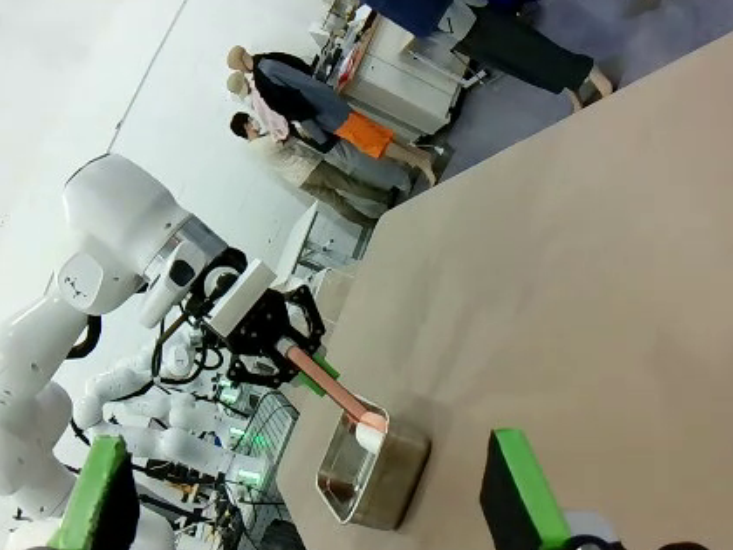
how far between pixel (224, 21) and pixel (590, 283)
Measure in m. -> approx. 4.69 meters
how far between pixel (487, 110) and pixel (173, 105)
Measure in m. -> approx. 2.27 meters
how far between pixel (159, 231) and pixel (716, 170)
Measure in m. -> approx. 0.50 meters
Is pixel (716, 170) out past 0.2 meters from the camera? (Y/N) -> Y
